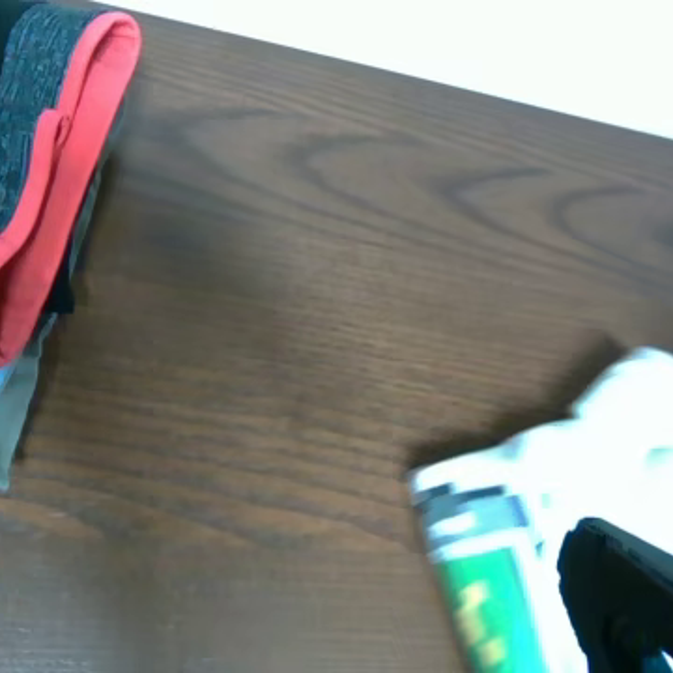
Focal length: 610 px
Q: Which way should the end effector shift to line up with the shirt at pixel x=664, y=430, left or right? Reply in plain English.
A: Measured against the claw, the shirt at pixel x=664, y=430 lies right.
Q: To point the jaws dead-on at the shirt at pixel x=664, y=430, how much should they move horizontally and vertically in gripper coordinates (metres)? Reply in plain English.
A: In the gripper frame, pointing the fingers straight at the shirt at pixel x=664, y=430 calls for a shift of 0.235 metres right and 0.140 metres down.
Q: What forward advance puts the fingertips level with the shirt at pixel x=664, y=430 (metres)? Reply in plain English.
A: Moving straight along its axis, the tool tip reaches the level of the shirt at pixel x=664, y=430 after 0.234 metres.
